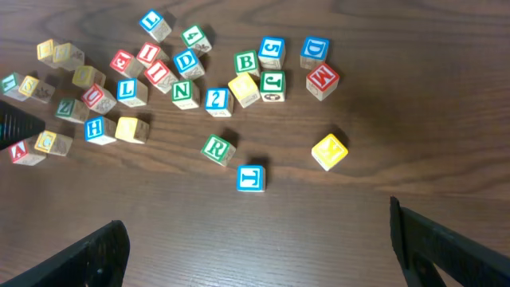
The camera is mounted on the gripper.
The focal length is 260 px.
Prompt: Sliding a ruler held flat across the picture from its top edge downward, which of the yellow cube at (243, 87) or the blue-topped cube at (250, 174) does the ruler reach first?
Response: The yellow cube.

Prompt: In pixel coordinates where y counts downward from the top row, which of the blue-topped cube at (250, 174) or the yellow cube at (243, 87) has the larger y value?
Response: The blue-topped cube.

